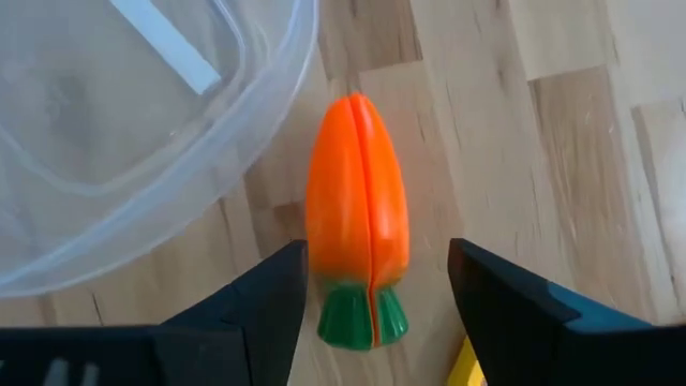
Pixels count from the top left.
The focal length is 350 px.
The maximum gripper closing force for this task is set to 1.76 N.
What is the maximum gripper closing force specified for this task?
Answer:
1.76 N
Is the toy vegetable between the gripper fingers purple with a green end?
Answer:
No, it is orange with a green end.
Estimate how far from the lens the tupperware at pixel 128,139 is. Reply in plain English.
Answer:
Measured from the camera, the tupperware at pixel 128,139 is 14.6 centimeters away.
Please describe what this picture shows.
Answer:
A toy carrot lies on a wooden surface between two dark gripper fingers, with a translucent container at the upper left and part of a yellow object at the bottom edge.
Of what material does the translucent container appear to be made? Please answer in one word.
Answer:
Plastic
